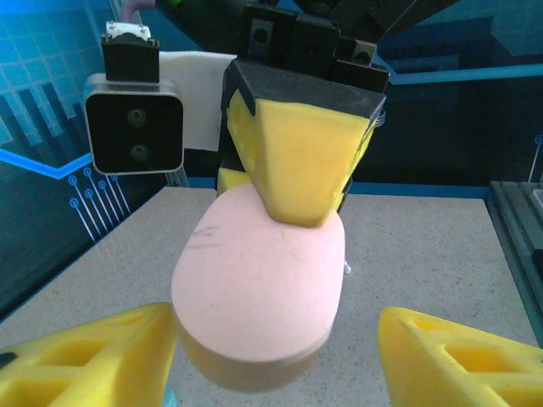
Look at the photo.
The pale pinkish oval case at (257,280) has a width of 38 millimeters.
